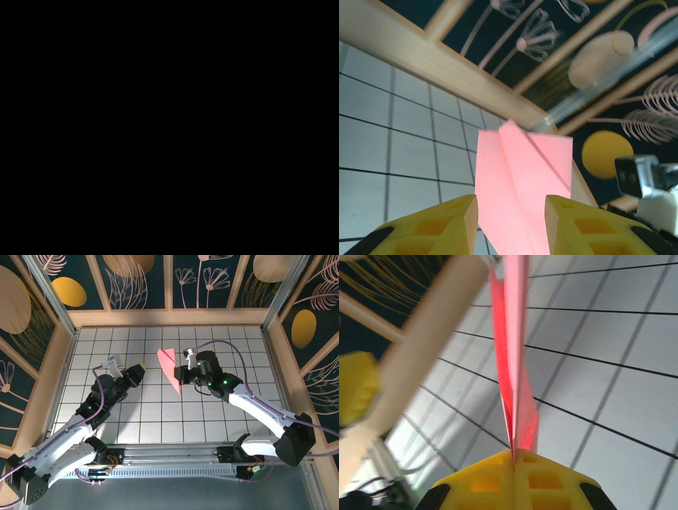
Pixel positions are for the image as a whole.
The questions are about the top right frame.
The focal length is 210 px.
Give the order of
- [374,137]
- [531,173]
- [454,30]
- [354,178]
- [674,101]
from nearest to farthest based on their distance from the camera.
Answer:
[531,173] < [354,178] < [374,137] < [454,30] < [674,101]

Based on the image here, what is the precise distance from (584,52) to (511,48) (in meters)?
0.278

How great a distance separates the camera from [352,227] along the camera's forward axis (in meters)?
0.279

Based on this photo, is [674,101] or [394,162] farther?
[674,101]

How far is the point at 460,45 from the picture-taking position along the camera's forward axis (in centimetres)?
56.7

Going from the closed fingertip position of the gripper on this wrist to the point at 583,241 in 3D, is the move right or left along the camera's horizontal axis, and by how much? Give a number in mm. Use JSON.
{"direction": "right", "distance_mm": 20}

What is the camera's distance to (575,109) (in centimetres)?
90.9

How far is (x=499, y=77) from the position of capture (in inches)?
27.34

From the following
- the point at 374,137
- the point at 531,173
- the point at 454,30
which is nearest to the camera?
the point at 531,173

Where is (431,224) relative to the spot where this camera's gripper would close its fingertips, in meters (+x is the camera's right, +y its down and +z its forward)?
(-0.028, -0.001, -0.022)

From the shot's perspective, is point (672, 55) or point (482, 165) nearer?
point (482, 165)

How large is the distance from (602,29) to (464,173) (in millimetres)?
616

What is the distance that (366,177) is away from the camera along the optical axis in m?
0.327

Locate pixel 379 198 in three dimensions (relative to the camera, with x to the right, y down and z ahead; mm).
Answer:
(-200, 108, 323)

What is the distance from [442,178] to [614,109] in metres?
0.692

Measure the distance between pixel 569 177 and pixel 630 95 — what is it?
72.9 cm

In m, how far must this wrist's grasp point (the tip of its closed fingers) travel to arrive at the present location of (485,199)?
0.138

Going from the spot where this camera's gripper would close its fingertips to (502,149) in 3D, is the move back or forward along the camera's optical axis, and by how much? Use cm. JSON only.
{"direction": "forward", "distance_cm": 11.6}

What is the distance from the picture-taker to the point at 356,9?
0.434 m

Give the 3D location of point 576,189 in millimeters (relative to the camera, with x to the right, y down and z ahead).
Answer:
(263, 232, 802)

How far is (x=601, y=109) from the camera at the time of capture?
0.843 m

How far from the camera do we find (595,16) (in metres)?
0.624

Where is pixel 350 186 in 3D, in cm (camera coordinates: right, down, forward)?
(-23.0, 8.4, 30.3)

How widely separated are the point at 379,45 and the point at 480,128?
0.342 meters

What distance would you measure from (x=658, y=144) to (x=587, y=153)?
0.768 feet

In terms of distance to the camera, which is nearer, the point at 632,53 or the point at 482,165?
the point at 482,165

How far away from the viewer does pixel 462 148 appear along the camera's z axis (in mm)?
541
